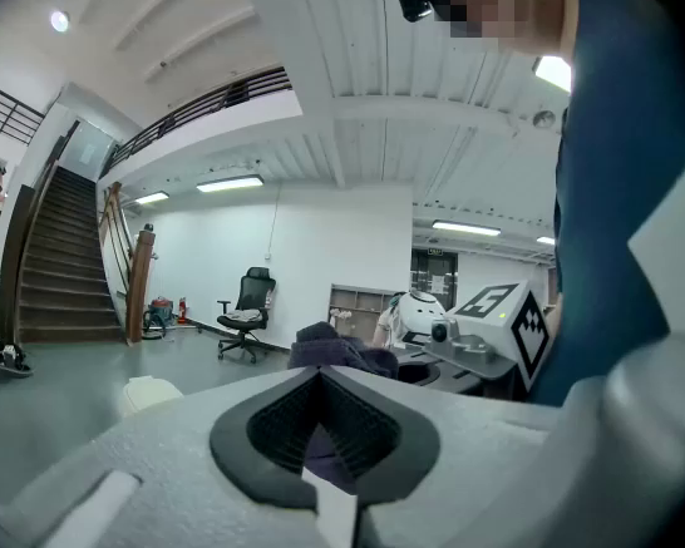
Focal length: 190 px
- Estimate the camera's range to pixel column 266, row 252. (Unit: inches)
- 102.4 in.
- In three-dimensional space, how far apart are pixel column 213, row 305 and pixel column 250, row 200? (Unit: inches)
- 72.0 in.
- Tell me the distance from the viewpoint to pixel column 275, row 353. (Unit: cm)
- 237.2 cm.
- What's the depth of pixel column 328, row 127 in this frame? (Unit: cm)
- 145.9 cm.
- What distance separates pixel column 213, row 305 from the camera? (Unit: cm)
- 261.1 cm.
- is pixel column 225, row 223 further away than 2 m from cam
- Yes.
